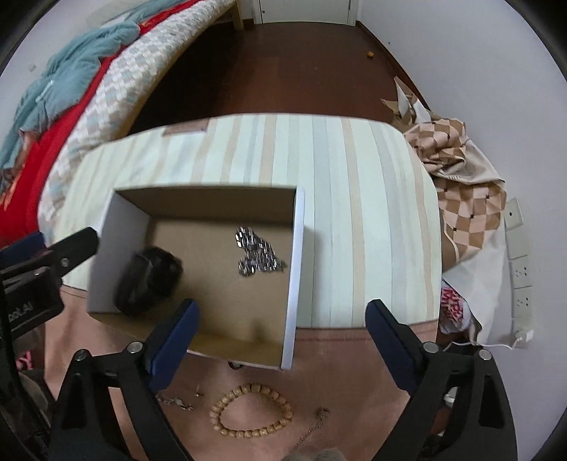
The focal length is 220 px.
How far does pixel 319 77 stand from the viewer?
2.963 ft

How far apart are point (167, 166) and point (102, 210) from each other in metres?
0.120

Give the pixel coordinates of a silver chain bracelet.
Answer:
(257, 256)

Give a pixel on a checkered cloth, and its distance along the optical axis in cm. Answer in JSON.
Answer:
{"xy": [457, 184], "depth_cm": 46.0}

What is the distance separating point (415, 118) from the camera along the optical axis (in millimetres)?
539

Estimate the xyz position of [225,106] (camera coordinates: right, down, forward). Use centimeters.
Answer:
(-26.5, -63.5, 86.5)

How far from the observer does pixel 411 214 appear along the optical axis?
0.673 ft

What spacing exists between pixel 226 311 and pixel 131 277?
9.3cm

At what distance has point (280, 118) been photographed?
0.821 ft

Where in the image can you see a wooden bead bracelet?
[252, 411]

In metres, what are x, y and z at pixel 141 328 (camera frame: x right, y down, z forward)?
(-0.119, 0.074, 0.146)

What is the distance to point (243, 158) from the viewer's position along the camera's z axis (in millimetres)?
236

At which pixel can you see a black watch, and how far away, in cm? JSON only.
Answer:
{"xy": [149, 280], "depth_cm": 16.4}

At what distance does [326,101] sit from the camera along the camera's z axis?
843mm

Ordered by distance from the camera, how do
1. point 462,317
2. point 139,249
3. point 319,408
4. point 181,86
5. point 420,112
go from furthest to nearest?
point 181,86 → point 420,112 → point 462,317 → point 139,249 → point 319,408

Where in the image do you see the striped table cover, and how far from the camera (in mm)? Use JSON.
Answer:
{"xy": [354, 212], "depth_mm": 210}

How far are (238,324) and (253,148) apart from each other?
0.627 ft

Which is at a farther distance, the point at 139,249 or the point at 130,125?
the point at 130,125

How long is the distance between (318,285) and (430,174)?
533 millimetres

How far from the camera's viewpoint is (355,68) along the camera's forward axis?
0.929m

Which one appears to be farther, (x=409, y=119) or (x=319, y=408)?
(x=409, y=119)

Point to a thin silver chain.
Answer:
[175, 401]

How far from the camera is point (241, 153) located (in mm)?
238
